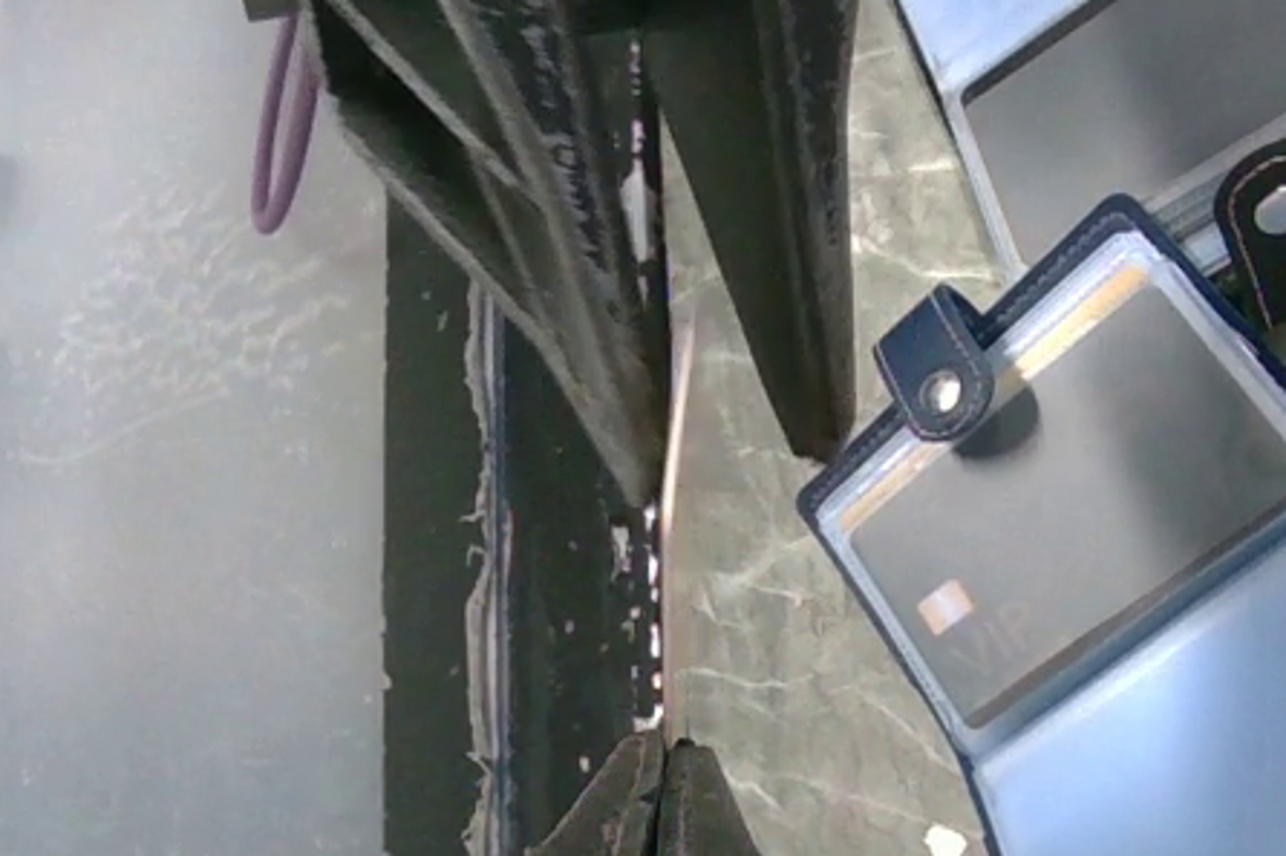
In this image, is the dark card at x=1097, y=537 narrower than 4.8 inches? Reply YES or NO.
YES
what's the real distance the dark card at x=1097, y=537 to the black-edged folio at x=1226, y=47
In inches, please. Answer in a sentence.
In the real scene, the dark card at x=1097, y=537 and the black-edged folio at x=1226, y=47 are separated by 4.2 inches, point to point.
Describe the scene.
Dark, worn gripper parts reach in from the top and bottom of the view. On the right, dark-edged holders with clear windows and snap tabs lie on a greenish, marble-patterned surface. On the left is a scuffed grey surface next to a black strip, with a purple loop near the top.
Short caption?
Dark gripper fingers beside card holders
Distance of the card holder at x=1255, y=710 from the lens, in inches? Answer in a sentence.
The range from the camera to the card holder at x=1255, y=710 is 8.9 inches.
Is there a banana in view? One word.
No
